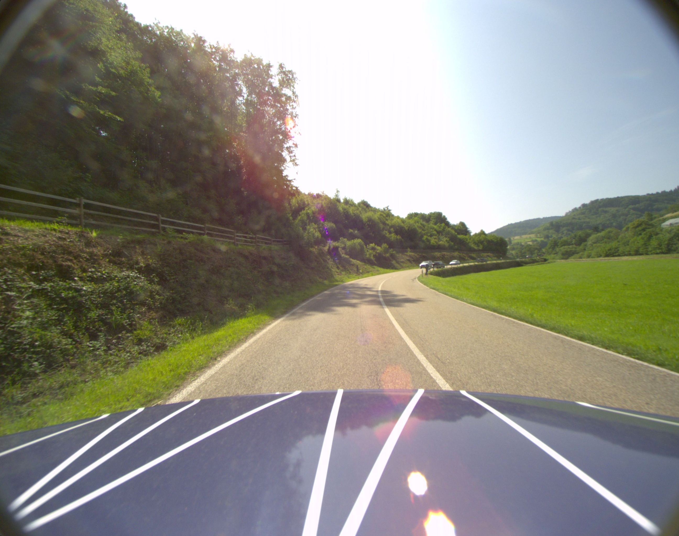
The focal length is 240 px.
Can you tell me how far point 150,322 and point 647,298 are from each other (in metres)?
26.2

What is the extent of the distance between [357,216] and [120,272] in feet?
207

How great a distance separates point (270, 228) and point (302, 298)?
2244cm

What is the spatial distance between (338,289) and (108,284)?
1278cm

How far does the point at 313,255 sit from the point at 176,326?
72.2ft

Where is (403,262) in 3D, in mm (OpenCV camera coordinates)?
(15435, -2048, 58683)

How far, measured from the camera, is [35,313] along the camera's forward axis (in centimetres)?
467

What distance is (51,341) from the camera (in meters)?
4.56

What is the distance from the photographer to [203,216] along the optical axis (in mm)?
17824

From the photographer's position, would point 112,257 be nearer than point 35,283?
No

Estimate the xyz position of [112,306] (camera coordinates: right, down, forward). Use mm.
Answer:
(-5693, 897, 5950)

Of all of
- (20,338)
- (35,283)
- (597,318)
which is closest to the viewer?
(20,338)

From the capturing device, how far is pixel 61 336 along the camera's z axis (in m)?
4.66

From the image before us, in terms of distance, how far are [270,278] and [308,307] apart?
5.48 metres

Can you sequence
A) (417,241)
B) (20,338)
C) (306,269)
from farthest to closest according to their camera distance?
(417,241), (306,269), (20,338)

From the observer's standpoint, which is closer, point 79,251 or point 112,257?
point 79,251

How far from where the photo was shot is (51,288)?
535cm

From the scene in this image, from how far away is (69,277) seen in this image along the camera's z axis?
5575mm

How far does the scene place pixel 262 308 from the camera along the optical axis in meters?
10.4

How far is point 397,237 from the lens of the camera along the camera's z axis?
69918 mm

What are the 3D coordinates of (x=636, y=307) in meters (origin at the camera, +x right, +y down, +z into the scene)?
(16.34, 2.03, 13.20)

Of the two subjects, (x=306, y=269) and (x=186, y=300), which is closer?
(x=186, y=300)

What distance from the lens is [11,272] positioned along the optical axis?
4.91 metres
